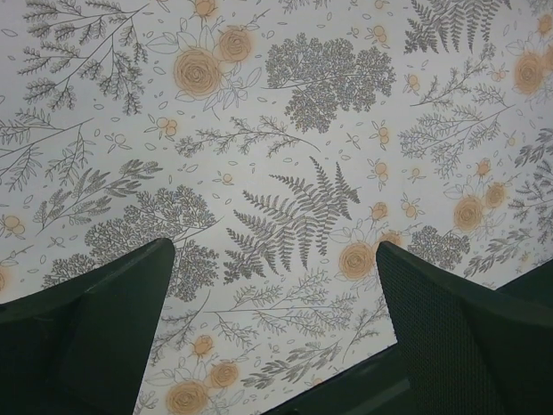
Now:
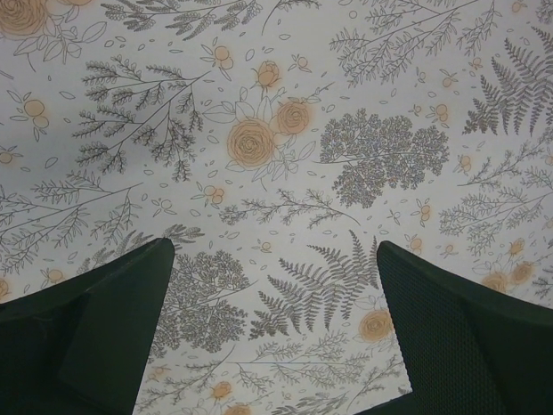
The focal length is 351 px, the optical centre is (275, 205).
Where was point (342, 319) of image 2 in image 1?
[319, 255]
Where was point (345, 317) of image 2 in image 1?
[323, 253]
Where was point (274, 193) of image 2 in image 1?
[228, 122]
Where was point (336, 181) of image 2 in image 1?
[287, 106]
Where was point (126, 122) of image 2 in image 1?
[71, 57]
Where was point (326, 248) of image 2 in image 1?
[289, 178]
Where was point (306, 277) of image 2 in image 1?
[274, 210]
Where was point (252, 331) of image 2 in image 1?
[226, 274]
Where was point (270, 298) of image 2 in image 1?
[240, 236]
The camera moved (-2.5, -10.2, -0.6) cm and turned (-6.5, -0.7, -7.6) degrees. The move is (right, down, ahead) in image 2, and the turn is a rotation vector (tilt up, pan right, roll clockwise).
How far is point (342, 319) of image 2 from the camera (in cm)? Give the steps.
Same point in image 1: (319, 255)
Lens distortion: small
With the camera's turn undone = (319, 255) rotated by (6.5, 0.7, 7.6) degrees = (319, 221)
Disparity in y = 221 − 319 = -98 px
Pixels from centre = 221 − 205 = 16 px
Depth = (focal length × move down − pixels from centre × move ahead) ÷ disparity = (351 × (-10.2) − 16 × (-0.6)) ÷ (-98) = (-3580.2 − (-9.6)) ÷ (-98) = -3570.6 ÷ (-98) = 36.4 cm
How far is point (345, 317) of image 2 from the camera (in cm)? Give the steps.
Same point in image 1: (323, 253)
Lens distortion: small
With the camera's turn undone = (323, 253) rotated by (6.5, 0.7, 7.6) degrees = (323, 219)
Disparity in y = 219 − 317 = -98 px
Pixels from centre = 219 − 205 = 14 px
Depth = (focal length × move down − pixels from centre × move ahead) ÷ disparity = (351 × (-10.2) − 14 × (-0.6)) ÷ (-98) = (-3580.2 − (-8.4)) ÷ (-98) = -3571.8 ÷ (-98) = 36.4 cm
